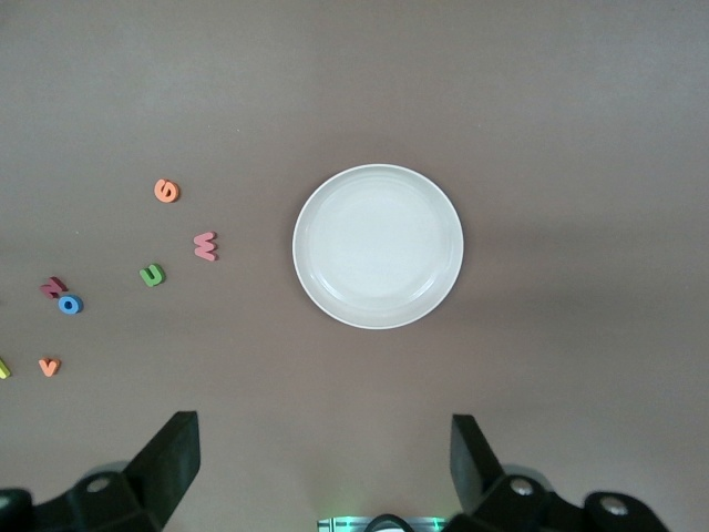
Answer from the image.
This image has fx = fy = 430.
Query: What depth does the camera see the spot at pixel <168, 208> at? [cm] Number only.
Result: 51.4
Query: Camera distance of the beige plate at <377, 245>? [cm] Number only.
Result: 51.8
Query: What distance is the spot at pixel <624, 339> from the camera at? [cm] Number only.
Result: 54.9
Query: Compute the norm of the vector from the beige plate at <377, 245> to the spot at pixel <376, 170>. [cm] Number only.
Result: 9.1
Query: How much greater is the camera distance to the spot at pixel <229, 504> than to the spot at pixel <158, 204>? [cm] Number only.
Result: 13.0
